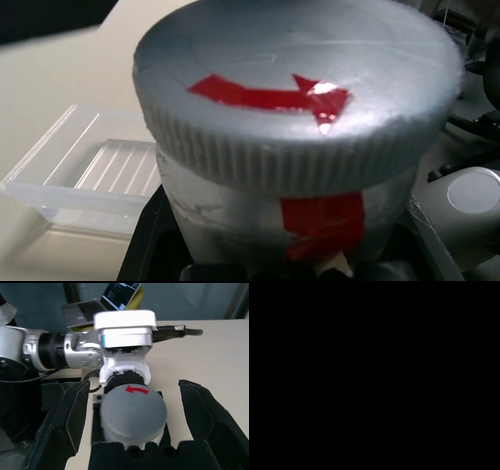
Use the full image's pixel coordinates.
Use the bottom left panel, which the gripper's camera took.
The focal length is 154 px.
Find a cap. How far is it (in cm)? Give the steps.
Position in the image: (133, 409)
Endpoints: (100, 416), (166, 416)
Apparent size = 166 − 100 = 66 px
True size ≈ 5.0 cm
Depth = focal length × true size / apparent size = 154 × 5.0 / 66 = 11.7 cm
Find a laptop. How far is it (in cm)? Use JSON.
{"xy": [113, 298], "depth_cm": 67.8}
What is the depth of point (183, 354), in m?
0.46
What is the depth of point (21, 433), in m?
0.87
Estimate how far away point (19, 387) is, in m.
0.76
